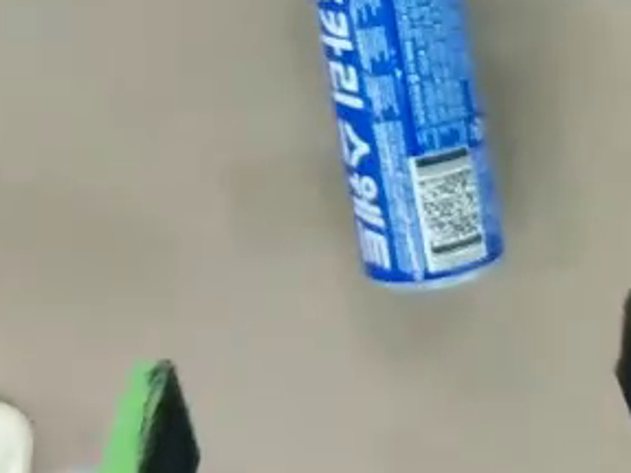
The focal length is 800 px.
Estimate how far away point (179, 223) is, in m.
0.329
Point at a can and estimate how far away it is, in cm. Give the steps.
Pixel: (403, 97)
Edges: (333, 106), (474, 82)
Size in pixels = sqrt((474 - 333)^2 + (106 - 82)^2) = 143 px
Actual size ≈ 4.9 cm
Distance = focal length * actual size / size in pixels = 800 * 4.9 / 143 = 27.4 cm
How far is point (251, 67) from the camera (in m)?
0.318
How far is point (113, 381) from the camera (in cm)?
34.1
